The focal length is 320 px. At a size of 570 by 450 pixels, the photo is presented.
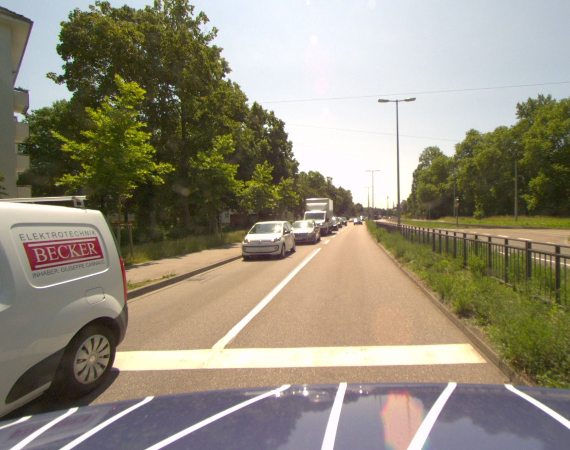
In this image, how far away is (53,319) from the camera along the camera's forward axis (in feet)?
9.99

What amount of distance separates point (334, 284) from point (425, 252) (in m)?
4.37

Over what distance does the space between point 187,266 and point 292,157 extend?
137 ft

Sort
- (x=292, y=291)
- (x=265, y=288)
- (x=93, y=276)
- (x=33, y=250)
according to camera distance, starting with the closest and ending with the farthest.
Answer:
(x=33, y=250)
(x=93, y=276)
(x=292, y=291)
(x=265, y=288)

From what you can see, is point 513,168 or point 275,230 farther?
point 513,168

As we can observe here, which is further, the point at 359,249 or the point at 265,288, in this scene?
the point at 359,249

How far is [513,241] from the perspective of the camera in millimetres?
17469

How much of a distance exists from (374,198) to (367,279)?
141 feet

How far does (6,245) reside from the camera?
288cm

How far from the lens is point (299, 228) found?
68.8 ft

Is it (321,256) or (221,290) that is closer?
(221,290)

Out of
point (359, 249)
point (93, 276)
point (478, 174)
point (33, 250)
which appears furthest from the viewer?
point (478, 174)

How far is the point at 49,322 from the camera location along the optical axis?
301 cm

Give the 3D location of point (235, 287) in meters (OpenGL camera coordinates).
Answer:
(-1.11, -1.57, -8.45)

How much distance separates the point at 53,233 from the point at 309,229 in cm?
1688

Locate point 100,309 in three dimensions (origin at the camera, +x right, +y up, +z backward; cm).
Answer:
(-173, -82, -355)

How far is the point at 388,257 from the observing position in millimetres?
11768

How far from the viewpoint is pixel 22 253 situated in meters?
2.97

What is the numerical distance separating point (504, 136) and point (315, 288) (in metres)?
73.6

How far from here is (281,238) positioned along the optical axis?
13.0 m

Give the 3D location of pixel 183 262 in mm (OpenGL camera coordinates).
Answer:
(-3504, -1389, -12765)

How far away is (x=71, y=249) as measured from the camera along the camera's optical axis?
3.41 meters

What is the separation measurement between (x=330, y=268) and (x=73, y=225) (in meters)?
7.83
